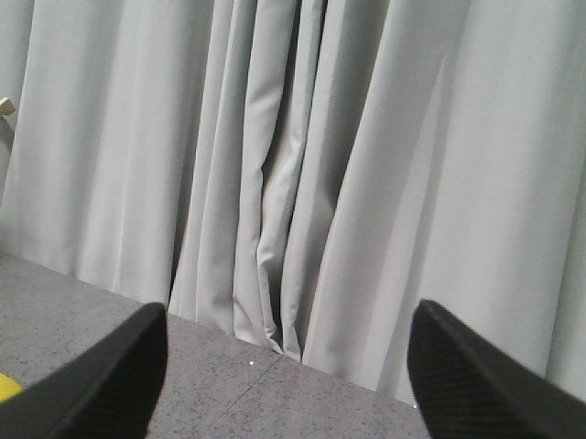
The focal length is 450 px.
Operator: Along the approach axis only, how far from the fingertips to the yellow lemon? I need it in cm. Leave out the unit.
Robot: 18.3
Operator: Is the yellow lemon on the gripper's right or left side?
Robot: left
